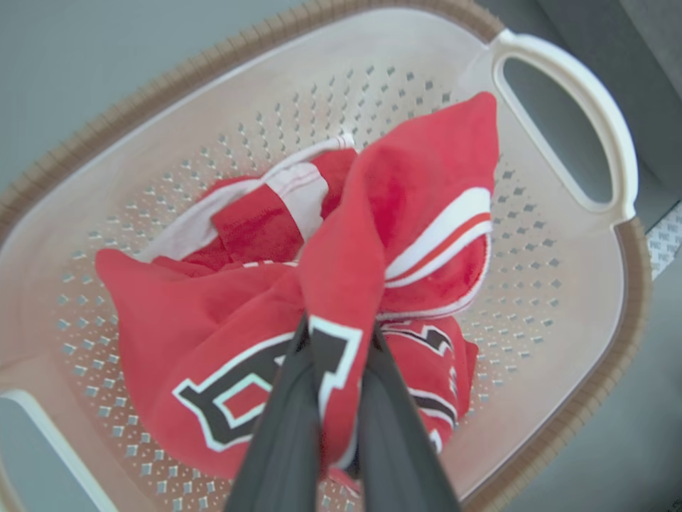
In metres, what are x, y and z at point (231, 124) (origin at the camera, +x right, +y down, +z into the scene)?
(-0.066, -0.079, 0.208)

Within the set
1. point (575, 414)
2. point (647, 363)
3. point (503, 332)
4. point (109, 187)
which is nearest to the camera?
point (575, 414)

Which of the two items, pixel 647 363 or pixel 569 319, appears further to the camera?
pixel 647 363

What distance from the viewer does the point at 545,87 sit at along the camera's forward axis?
1.180 feet

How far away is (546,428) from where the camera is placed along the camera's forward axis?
151 mm

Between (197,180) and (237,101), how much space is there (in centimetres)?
5.9

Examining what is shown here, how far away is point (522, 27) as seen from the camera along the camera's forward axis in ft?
1.07

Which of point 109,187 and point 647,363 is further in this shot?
point 647,363

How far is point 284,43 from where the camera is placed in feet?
0.59

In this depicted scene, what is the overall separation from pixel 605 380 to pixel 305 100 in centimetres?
22.4

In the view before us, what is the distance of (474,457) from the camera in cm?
16.5

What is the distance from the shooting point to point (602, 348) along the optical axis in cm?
16.4

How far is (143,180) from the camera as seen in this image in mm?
192

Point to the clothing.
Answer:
(414, 178)

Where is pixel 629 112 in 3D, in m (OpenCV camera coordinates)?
(0.242, -0.121, 0.294)

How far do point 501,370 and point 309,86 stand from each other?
20.9 cm

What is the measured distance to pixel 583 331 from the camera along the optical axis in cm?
18.0

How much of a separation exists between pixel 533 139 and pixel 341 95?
12.4 cm
